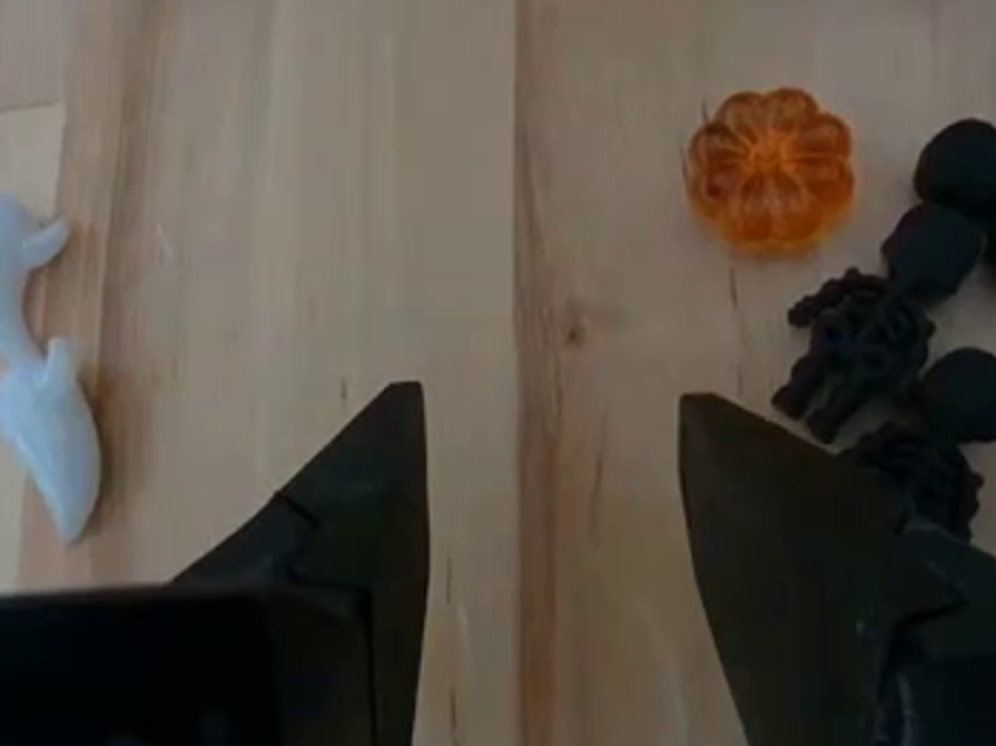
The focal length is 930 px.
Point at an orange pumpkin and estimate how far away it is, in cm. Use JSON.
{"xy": [769, 166], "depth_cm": 12.9}
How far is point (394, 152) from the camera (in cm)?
15.7
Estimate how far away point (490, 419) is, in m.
0.14
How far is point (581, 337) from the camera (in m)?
0.14
